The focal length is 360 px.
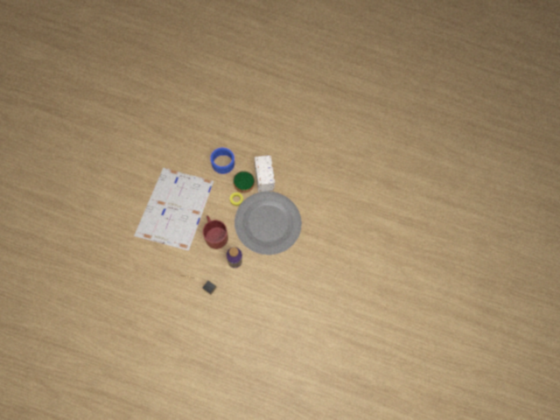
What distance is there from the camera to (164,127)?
1.522 m

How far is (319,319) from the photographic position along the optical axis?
129.4cm

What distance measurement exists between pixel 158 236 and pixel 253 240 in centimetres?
35.2

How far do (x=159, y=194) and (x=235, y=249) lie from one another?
0.422 m

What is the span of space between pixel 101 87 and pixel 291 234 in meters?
1.047

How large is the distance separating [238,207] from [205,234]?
0.165 meters

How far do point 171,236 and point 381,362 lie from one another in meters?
0.882

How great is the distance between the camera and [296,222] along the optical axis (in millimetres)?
1407

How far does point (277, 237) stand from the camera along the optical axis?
1387 mm

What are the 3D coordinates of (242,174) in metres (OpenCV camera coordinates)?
(-0.149, -0.140, 1.436)

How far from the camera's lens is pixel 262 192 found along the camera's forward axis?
4.721 feet

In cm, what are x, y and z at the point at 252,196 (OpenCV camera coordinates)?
(-11.1, -5.3, 142.9)

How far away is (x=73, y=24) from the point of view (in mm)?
1676

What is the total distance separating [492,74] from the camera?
1.791m

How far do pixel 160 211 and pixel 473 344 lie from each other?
126.2 centimetres

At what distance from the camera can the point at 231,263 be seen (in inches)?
50.03

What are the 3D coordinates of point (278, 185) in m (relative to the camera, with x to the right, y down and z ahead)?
(-0.007, -0.101, 1.472)

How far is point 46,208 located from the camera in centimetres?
135.4
